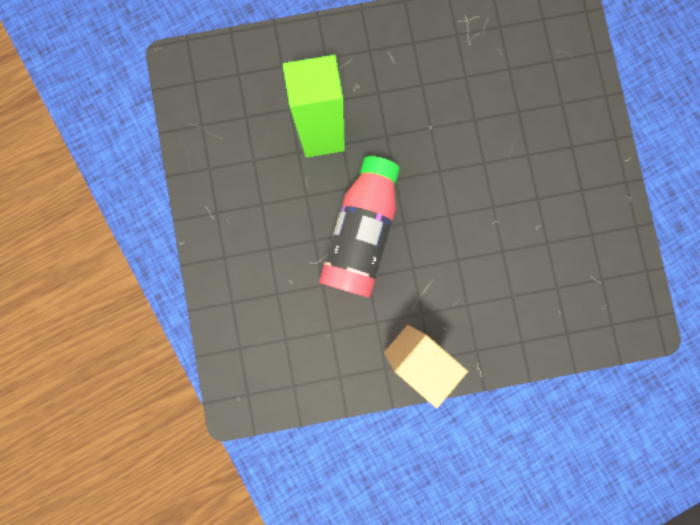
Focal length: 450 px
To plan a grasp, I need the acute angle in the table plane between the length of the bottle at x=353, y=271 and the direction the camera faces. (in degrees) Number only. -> 15
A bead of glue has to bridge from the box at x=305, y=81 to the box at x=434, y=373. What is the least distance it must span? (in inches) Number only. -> 6.3
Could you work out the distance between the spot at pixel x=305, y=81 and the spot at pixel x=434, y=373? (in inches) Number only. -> 8.0
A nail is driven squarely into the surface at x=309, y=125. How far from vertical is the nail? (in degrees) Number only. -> 90
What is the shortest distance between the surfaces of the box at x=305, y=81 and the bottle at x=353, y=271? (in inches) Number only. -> 0.8
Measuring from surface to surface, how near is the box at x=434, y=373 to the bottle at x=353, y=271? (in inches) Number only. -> 1.6
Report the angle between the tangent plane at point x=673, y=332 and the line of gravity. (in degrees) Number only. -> 89
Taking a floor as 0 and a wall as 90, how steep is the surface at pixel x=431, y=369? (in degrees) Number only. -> 0
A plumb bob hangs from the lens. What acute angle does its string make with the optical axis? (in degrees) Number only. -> 4
